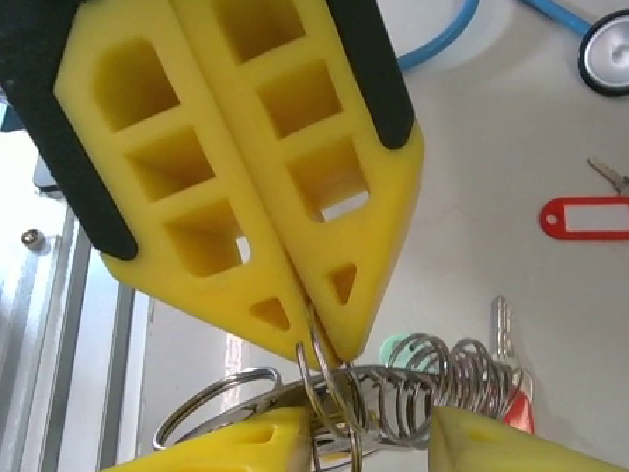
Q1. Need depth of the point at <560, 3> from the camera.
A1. 32.3 cm

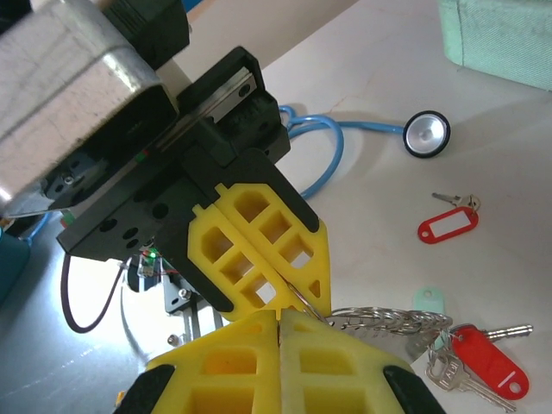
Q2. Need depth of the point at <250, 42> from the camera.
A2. 58.9 cm

